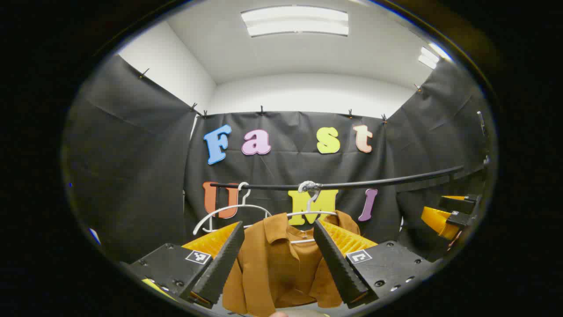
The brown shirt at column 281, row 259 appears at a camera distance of 266 mm.
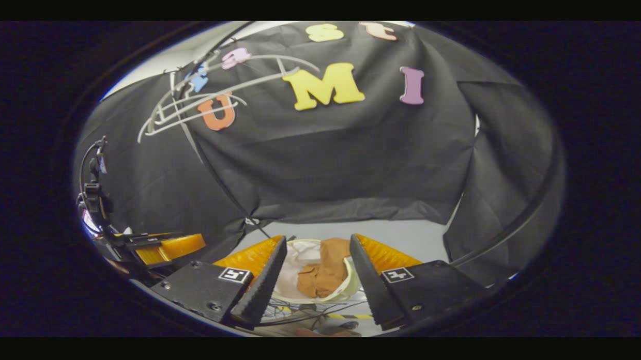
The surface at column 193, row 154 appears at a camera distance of 735 mm.
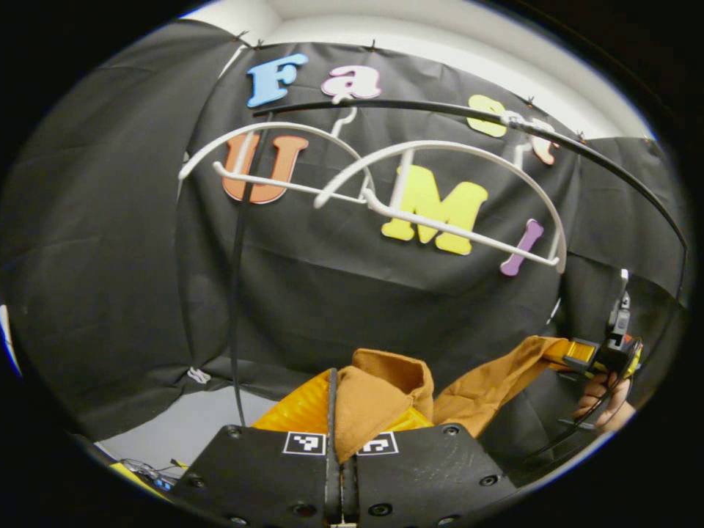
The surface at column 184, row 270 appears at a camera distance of 770 mm.
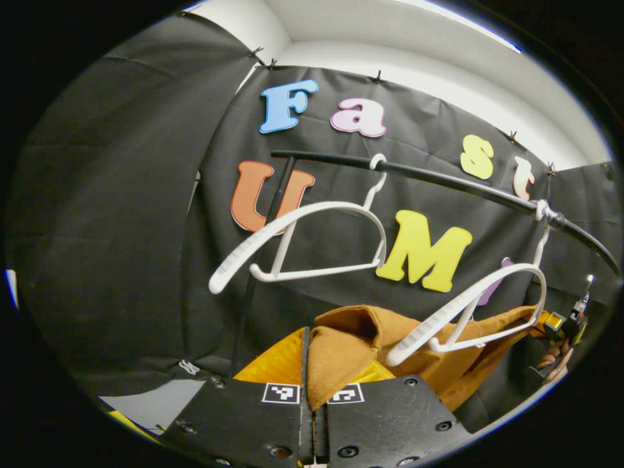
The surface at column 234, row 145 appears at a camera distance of 756 mm.
